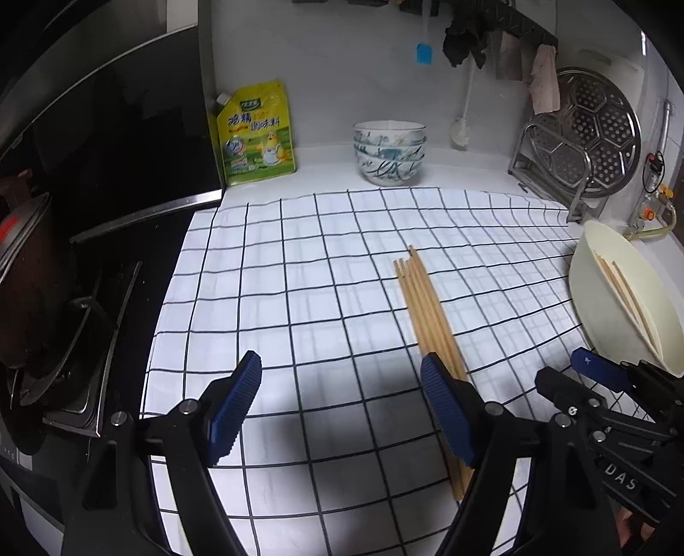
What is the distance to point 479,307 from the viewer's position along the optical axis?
0.805ft

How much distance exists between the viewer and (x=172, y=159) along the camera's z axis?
0.316 m

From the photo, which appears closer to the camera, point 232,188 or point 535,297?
point 535,297

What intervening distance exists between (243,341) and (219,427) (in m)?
0.151

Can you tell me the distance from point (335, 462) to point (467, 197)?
15.62 inches

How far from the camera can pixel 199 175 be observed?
1.155 ft

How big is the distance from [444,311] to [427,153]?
397 mm

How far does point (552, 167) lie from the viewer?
40.4cm

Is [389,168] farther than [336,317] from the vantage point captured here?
Yes

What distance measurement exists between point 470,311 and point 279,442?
212 millimetres

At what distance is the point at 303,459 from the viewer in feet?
0.496

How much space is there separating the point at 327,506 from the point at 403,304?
187 millimetres

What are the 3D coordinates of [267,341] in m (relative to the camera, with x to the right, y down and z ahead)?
(-0.063, 0.046, 0.214)

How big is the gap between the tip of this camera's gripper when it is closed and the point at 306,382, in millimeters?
78

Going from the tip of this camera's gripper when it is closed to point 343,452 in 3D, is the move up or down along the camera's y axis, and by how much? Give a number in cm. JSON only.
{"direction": "down", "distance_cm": 8.1}

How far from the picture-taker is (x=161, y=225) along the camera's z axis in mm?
338

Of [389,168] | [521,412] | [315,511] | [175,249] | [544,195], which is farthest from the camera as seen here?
[544,195]

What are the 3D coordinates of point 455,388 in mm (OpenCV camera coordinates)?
(42, 37, 84)

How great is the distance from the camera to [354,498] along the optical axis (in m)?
0.133

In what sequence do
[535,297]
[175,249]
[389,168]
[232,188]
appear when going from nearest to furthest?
[535,297]
[175,249]
[389,168]
[232,188]

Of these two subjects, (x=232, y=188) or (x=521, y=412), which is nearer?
(x=521, y=412)

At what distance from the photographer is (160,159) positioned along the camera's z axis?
12.08 inches

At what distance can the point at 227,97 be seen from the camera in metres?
0.321

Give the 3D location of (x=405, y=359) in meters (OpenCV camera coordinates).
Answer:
(0.054, 0.060, 0.208)

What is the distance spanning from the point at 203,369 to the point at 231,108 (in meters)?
0.401

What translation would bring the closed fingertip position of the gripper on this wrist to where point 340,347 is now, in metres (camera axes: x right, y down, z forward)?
(0.000, 0.016, 0.083)

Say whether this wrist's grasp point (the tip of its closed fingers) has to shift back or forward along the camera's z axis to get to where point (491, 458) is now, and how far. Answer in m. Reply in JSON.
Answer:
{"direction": "back", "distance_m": 0.081}
